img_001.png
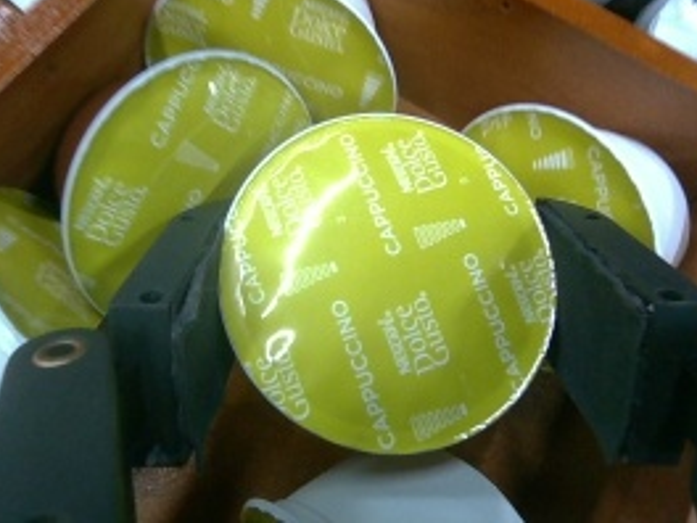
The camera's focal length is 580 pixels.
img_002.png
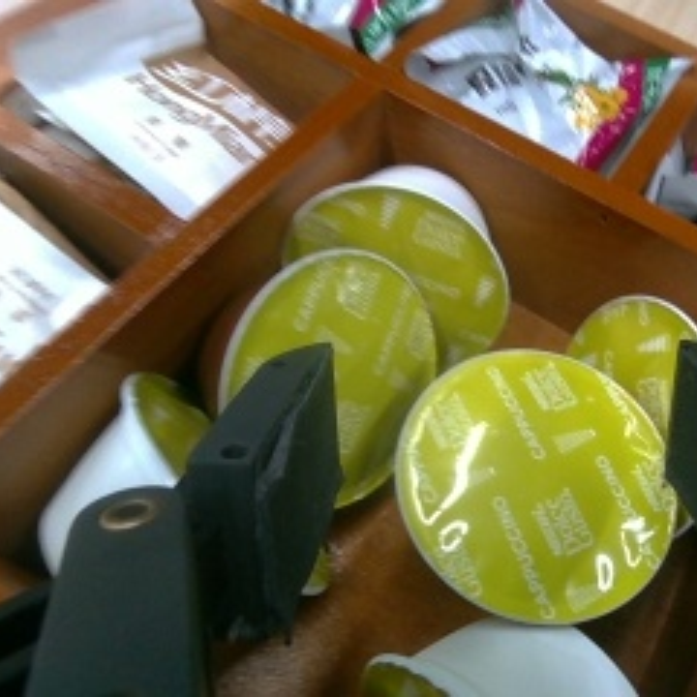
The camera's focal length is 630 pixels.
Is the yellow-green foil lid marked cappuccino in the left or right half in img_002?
right
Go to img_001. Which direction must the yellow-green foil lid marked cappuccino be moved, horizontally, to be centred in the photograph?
right
